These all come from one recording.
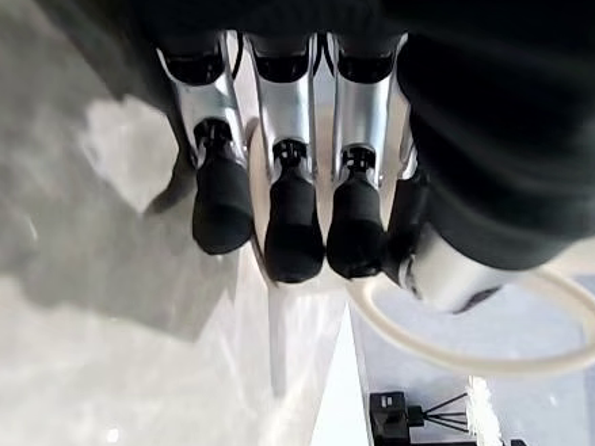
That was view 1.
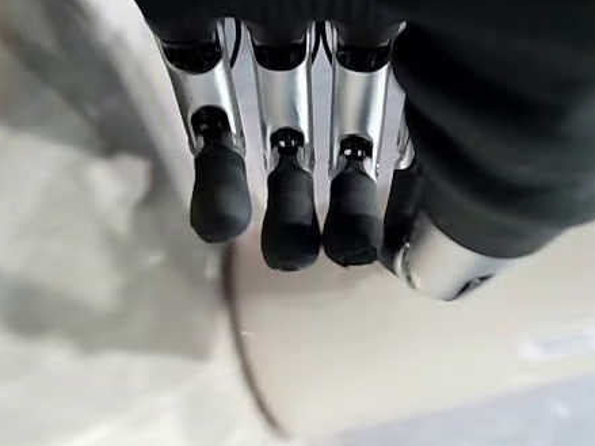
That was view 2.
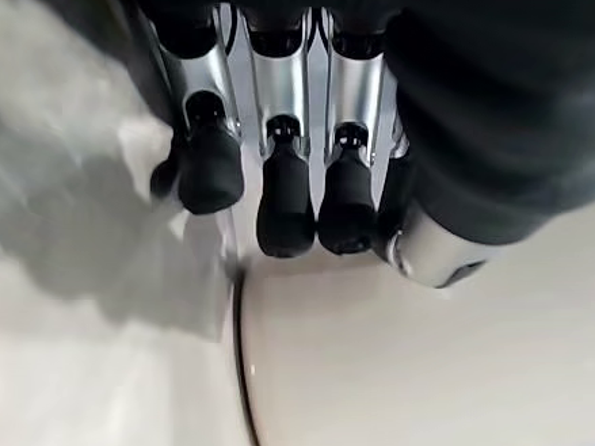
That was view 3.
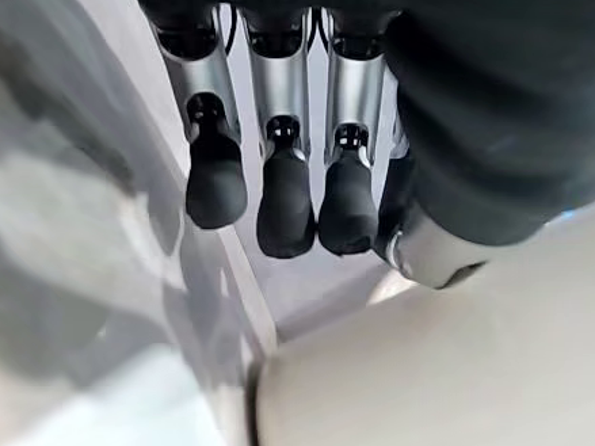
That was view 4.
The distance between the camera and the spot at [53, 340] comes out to 89 millimeters.
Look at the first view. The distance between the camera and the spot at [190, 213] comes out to 129 millimeters.
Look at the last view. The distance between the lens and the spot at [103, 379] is 99 millimeters.
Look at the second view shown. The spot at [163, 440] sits 120 millimeters from the camera.
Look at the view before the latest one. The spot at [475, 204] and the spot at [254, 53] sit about 84 millimeters from each other.
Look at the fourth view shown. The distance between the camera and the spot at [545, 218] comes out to 77 millimeters.
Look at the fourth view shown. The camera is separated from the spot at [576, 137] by 58 millimeters.
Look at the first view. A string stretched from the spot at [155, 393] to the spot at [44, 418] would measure 31 millimeters.
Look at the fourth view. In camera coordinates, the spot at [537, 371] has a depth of 130 millimeters.
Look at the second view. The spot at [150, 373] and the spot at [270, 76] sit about 92 millimeters from each other.
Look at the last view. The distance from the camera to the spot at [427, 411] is 142 millimeters.
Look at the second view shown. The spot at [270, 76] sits 128 millimeters from the camera.
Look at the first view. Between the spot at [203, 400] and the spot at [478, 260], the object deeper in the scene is the spot at [203, 400].
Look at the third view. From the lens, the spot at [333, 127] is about 147 millimeters away.
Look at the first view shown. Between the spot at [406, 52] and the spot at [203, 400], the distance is 110 millimeters.
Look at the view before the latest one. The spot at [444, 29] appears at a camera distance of 52 millimeters.
